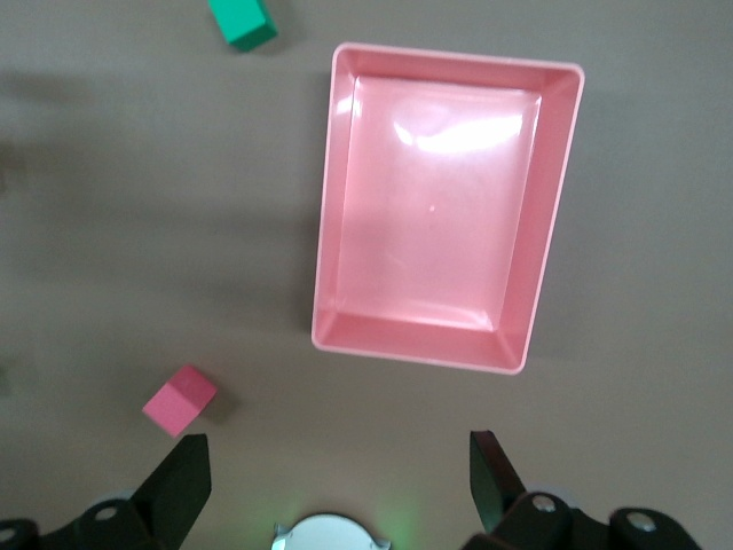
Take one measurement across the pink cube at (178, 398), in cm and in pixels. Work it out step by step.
True size ≈ 6.0 cm
Edges: (164, 385), (196, 416)
Size in pixels = √((196 − 164)² + (416 − 385)²) = 45 px
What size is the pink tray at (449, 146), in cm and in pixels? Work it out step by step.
True size ≈ 32.2 cm
Edges: (429, 363), (459, 55)
Size in pixels = √((459 − 429)² + (363 − 55)²) = 309 px
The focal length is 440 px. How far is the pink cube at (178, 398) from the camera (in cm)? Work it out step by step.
Distance from the camera = focal length × true size / size in pixels = 440 × 6.0 / 45 = 58.7 cm
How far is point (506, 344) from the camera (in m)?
0.544
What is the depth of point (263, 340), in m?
0.622
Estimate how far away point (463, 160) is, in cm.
53.6
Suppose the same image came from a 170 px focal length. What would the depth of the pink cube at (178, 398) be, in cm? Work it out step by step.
Distance from the camera = focal length × true size / size in pixels = 170 × 6.0 / 45 = 22.7 cm
